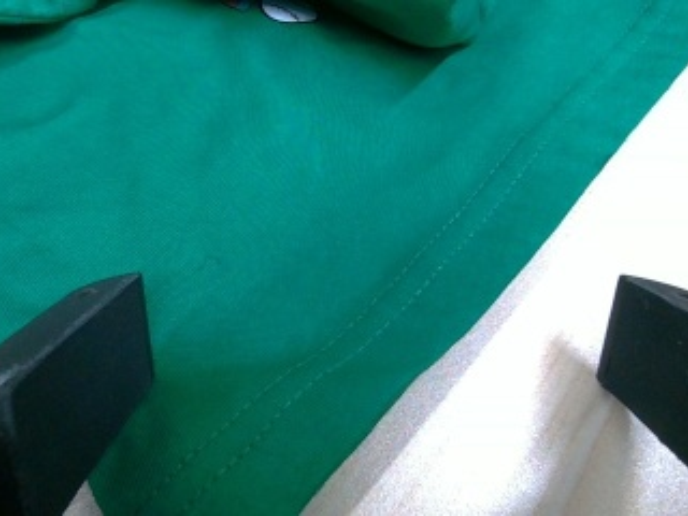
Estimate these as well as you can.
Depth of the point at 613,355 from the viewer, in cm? roughly 8.5 cm
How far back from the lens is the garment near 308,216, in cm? roughly 10.2 cm
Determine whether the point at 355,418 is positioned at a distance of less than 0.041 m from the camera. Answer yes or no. no
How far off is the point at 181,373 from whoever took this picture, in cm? roughly 8.6 cm
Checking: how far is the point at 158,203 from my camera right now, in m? roughly 0.102 m
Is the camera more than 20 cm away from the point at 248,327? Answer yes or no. no
